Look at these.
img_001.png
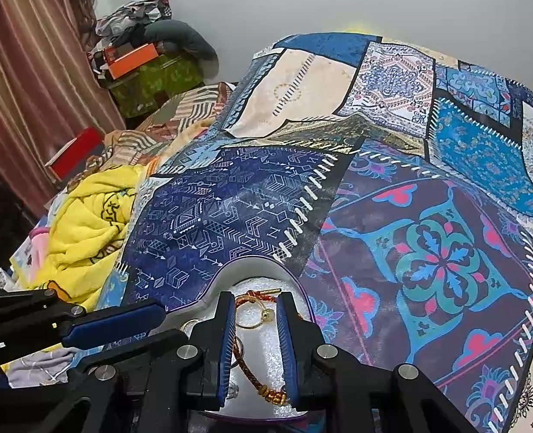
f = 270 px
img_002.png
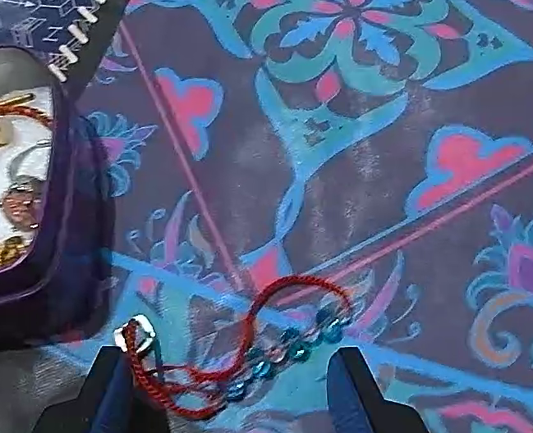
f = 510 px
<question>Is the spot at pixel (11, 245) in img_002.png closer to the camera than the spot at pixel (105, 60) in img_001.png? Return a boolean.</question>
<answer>true</answer>
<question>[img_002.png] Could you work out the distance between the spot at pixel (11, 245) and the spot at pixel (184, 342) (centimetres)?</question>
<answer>approx. 5.2 centimeters</answer>
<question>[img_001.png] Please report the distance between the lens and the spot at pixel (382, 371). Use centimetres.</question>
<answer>approx. 6.7 centimeters</answer>
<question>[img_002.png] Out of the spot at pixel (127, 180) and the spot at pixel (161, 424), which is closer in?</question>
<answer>the spot at pixel (161, 424)</answer>
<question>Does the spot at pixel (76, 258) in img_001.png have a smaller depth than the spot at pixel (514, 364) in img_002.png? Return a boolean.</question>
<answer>false</answer>
